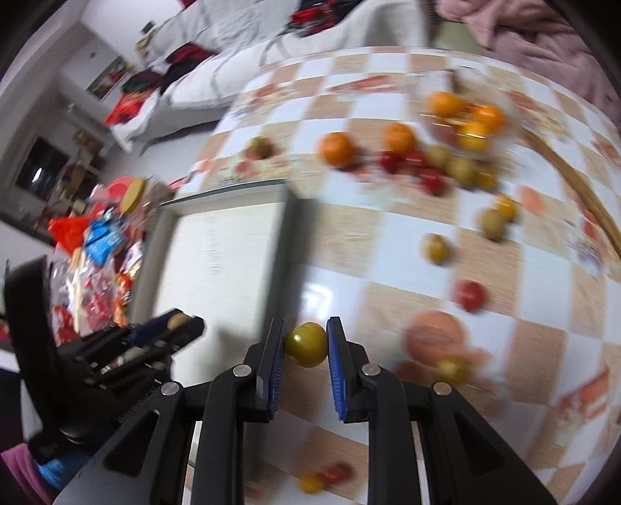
Of the spot at pixel (x=340, y=77) and the spot at pixel (x=387, y=96), the more remote from the camera is the spot at pixel (x=340, y=77).
As the crow flies, the spot at pixel (x=340, y=77) to the yellow cherry tomato @ (x=306, y=344) is 0.382 meters.
Checking the yellow cherry tomato @ (x=306, y=344) against the spot at pixel (x=266, y=108), the one with less depth is the yellow cherry tomato @ (x=306, y=344).
The range from the camera to the spot at pixel (x=421, y=404) is 0.062 meters.
Seen from the camera, the spot at pixel (x=367, y=109) lies at a depth of 0.245 meters.
In this image, the spot at pixel (x=133, y=175) is behind the spot at pixel (x=178, y=265) by roughly 1.708 meters.
